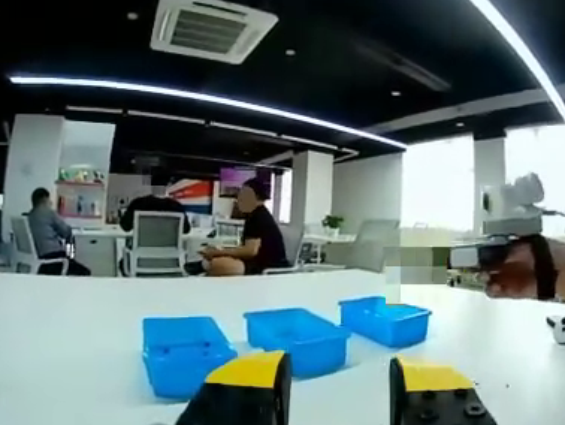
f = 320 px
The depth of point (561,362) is 0.32 metres.
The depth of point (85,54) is 2.60 metres.
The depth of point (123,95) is 4.01 metres.
